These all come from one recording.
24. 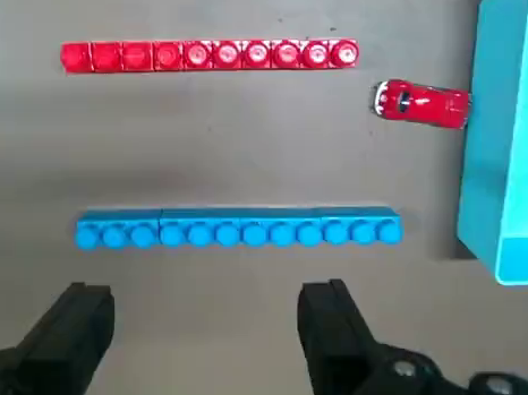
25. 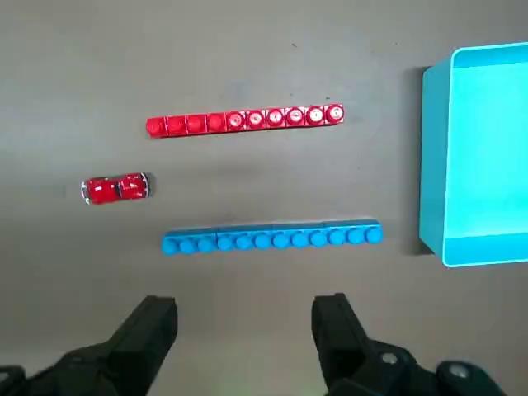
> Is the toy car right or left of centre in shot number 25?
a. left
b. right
a
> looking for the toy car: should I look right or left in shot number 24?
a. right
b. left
a
